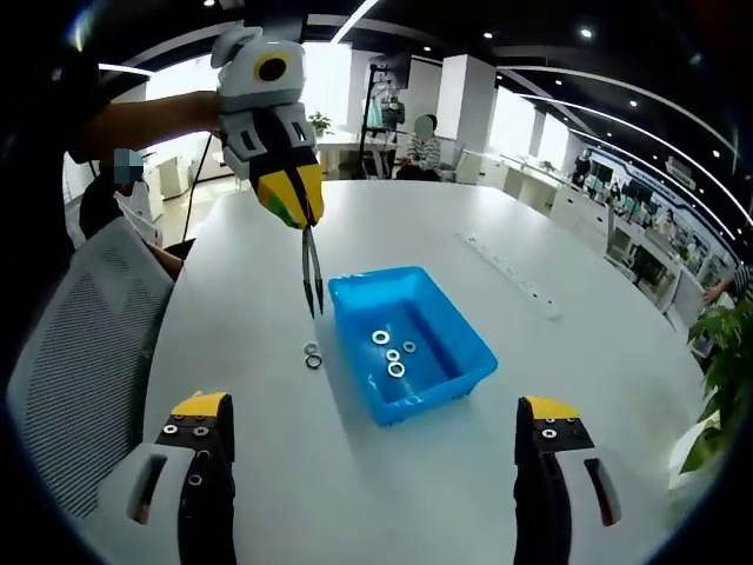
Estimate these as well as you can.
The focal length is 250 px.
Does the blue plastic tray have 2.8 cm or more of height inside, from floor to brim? yes
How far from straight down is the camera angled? 53°
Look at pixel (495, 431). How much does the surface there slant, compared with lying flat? 0°
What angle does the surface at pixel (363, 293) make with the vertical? 7°
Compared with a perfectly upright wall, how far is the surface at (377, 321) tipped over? 90°
